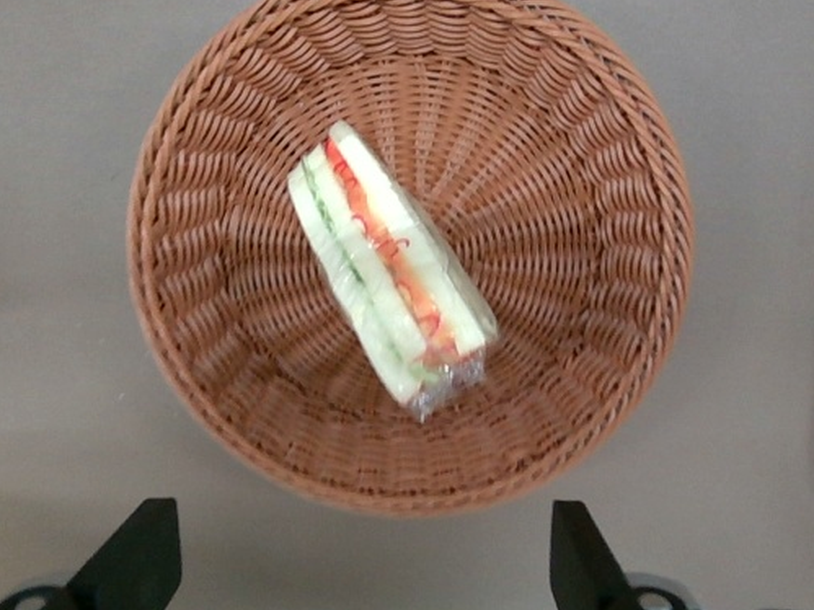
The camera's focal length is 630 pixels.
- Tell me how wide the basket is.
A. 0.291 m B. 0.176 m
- A
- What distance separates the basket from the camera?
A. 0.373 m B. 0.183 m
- A
